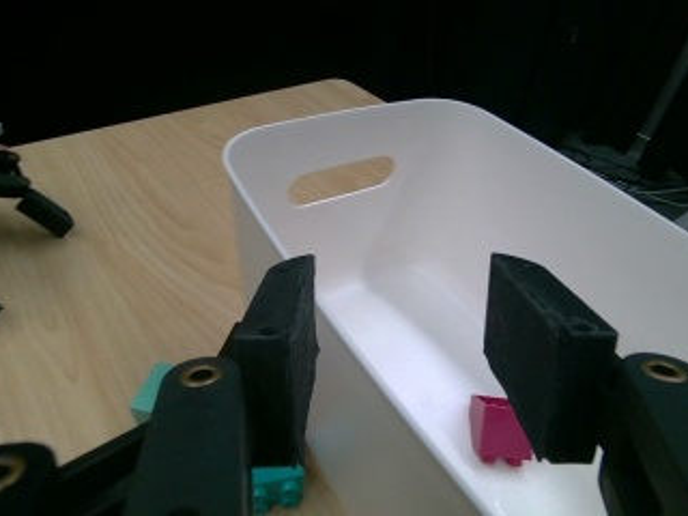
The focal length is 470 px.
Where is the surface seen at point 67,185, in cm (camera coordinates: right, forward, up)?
(-26.3, 45.3, 6.9)

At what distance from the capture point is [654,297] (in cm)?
24.4

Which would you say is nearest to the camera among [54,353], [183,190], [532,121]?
[54,353]

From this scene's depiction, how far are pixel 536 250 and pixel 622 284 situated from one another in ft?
0.189

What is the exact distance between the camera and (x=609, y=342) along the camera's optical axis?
0.224 feet

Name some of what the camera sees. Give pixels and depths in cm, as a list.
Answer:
- teal block (276, 486): 23.7 cm

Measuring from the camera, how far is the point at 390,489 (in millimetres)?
174

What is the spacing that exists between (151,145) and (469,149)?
0.362 m

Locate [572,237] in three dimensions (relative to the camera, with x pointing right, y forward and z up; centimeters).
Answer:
(13.9, 27.8, 1.2)

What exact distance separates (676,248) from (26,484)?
269 millimetres

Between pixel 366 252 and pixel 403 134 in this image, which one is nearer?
pixel 403 134

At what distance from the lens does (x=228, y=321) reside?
0.348 metres

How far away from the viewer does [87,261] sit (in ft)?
1.250

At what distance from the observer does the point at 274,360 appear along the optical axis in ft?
0.232

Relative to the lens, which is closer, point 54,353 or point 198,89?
point 54,353

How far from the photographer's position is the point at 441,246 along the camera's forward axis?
0.371 m

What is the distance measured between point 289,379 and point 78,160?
505 millimetres

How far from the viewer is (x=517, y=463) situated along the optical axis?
274mm
